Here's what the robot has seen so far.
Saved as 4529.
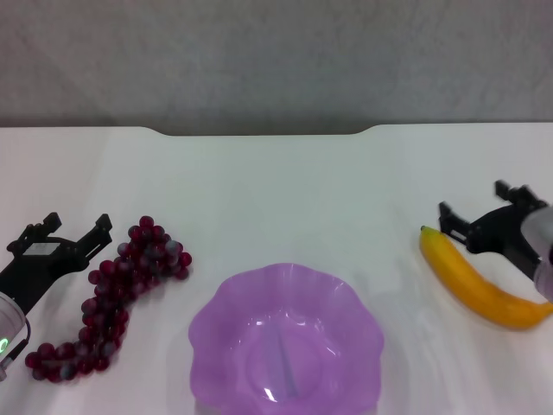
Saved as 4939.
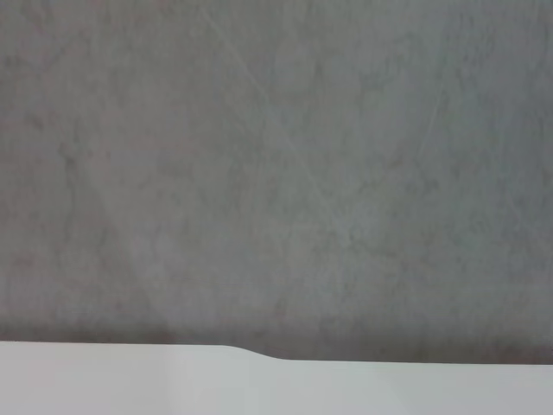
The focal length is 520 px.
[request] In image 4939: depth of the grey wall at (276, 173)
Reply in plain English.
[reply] Around 17.9 inches.
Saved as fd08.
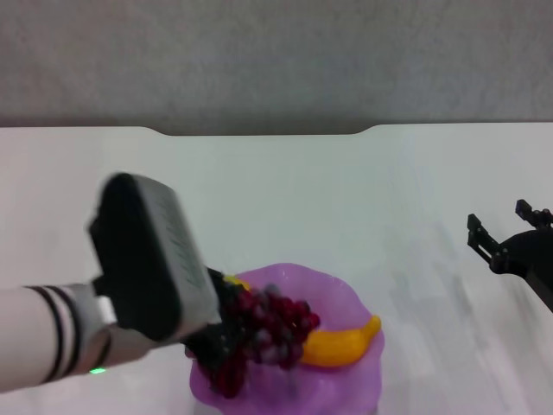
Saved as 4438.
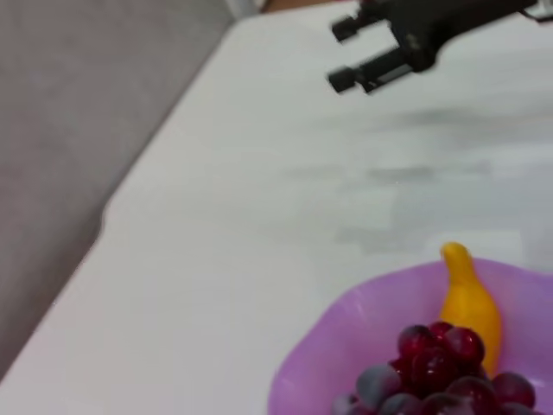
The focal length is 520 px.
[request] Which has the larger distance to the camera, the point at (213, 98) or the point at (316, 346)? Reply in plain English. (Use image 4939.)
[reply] It would be the point at (316, 346).
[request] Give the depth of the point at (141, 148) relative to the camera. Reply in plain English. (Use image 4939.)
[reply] Roughly 16.8 inches.
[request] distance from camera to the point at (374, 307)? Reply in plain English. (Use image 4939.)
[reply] 19.8 inches.
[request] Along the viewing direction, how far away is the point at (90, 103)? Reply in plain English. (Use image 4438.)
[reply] 21.8 inches or so.
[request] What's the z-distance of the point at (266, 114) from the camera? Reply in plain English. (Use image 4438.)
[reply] The point at (266, 114) sits about 22.9 inches away.
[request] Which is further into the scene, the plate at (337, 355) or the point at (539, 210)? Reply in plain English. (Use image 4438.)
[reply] The point at (539, 210) is farther.
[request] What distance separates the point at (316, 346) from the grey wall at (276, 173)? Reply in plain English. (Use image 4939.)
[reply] approx 6.8 inches
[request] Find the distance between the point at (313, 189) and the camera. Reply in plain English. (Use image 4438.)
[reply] Maybe 18.8 inches.
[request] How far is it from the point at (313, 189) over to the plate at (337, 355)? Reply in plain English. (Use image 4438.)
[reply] Roughly 7.7 inches in a straight line.
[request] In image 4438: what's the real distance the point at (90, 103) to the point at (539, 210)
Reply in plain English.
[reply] Estimated: 17.0 inches.
